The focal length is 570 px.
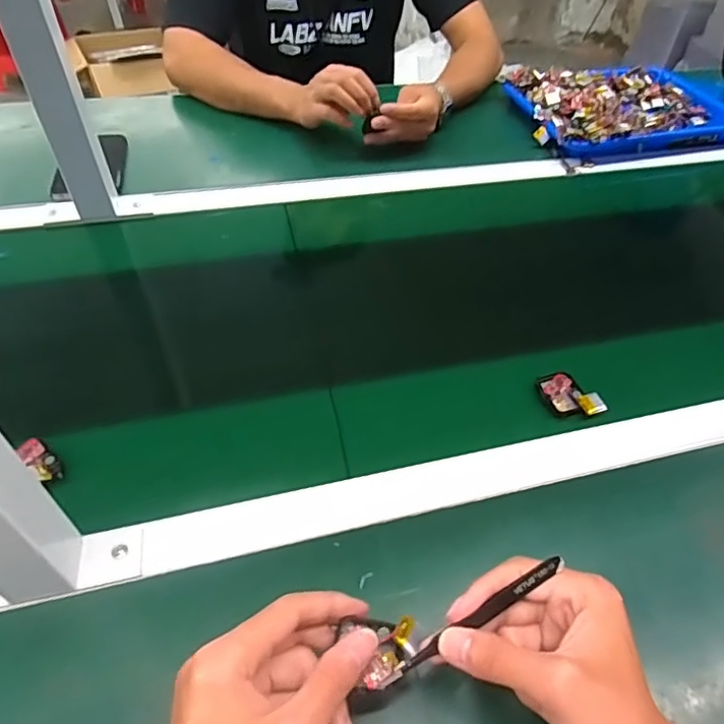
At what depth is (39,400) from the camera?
0.72 meters

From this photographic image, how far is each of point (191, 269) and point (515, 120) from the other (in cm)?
55.2

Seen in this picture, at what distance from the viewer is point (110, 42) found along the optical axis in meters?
2.29

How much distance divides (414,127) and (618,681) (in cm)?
68.0

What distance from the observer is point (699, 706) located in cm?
35.3

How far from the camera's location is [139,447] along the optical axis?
19.10 inches

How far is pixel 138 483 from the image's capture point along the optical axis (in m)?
0.47

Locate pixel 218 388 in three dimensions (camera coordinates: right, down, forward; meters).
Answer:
(-0.227, 0.041, 0.930)

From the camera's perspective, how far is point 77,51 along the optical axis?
2.25 metres

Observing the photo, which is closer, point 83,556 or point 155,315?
point 83,556

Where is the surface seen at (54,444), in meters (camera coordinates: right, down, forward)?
(-0.240, 0.064, 0.468)

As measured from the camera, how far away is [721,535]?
416mm

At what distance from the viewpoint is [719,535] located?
0.41m

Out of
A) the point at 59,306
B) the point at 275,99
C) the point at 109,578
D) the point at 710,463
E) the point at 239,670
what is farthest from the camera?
the point at 275,99

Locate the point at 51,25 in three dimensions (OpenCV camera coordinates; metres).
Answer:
(-0.283, -0.310, 0.531)

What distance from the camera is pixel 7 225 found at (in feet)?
2.15

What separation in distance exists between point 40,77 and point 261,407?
38.2cm

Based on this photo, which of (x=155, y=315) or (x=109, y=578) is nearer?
(x=109, y=578)

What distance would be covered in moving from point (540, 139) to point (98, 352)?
0.68 m

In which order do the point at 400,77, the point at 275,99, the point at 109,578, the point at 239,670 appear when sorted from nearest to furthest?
the point at 239,670 → the point at 109,578 → the point at 275,99 → the point at 400,77

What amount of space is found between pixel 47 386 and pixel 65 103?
335 millimetres

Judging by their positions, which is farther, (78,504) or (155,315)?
(155,315)

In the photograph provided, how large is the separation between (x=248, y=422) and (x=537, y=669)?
307 millimetres
